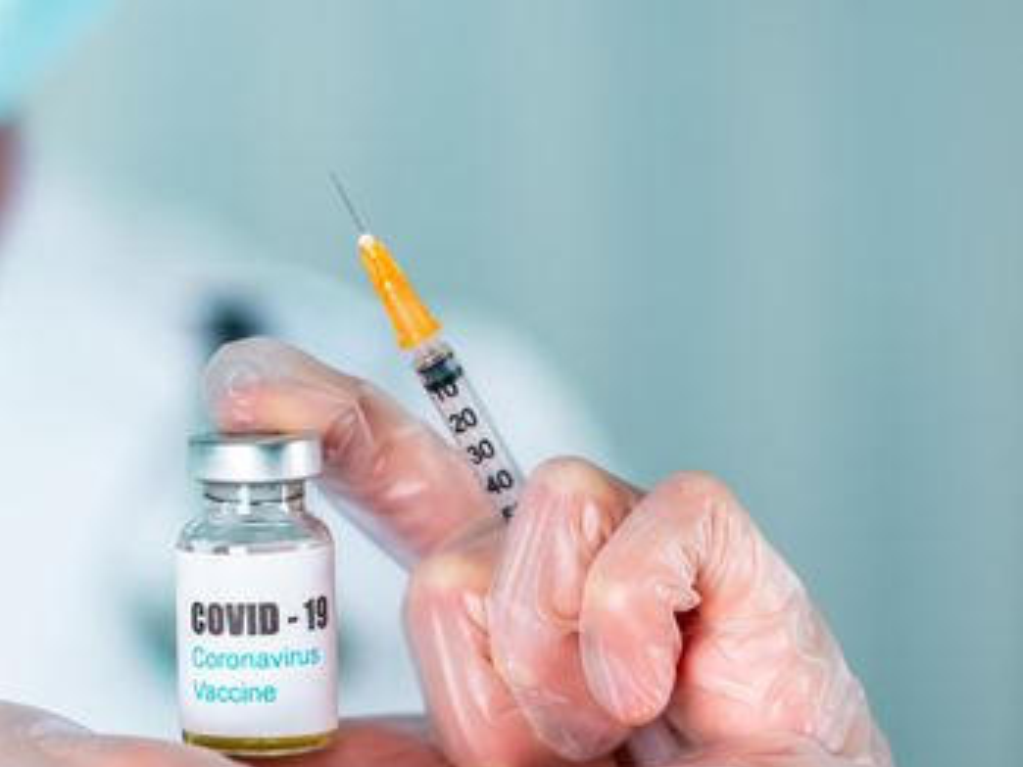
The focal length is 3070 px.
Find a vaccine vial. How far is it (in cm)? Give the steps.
Position in the image: (257, 600)
Opposite edges: (251, 436), (263, 756)
Apparent size = sqrt((263 - 251)**2 + (756 - 436)**2) = 320 px
True size ~ 4.8 cm
Distance from the camera = focal length * true size / apparent size = 3070 * 4.8 / 320 = 46.0 cm
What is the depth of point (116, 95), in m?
0.659
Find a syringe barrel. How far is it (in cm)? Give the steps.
Position in the image: (468, 424)
Opposite edges: (424, 345), (512, 515)
Apparent size = sqrt((512 - 424)**2 + (515 - 345)**2) = 191 px
True size ~ 3.0 cm
Distance from the camera = focal length * true size / apparent size = 3070 * 3.0 / 191 = 48.2 cm
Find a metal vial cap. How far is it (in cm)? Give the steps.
Position in the image: (254, 456)
Opposite edges: (189, 456), (318, 456)
Apparent size = 318 - 189 = 129 px
True size ~ 1.9 cm
Distance from the camera = focal length * true size / apparent size = 3070 * 1.9 / 129 = 45.2 cm
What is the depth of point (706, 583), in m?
0.459
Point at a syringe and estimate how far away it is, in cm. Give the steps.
Position in the image: (439, 371)
Opposite edges: (333, 177), (515, 506)
Apparent size = sqrt((515 - 333)**2 + (506 - 177)**2) = 376 px
True size ~ 5.9 cm
Distance from the camera = focal length * true size / apparent size = 3070 * 5.9 / 376 = 48.2 cm
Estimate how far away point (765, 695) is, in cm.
46.1
